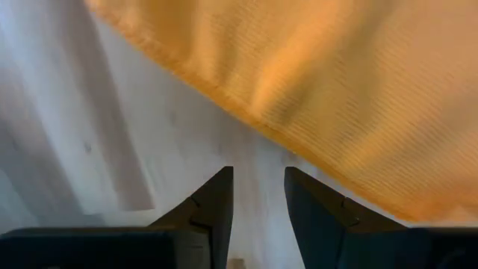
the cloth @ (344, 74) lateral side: right
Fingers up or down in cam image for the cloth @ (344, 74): up
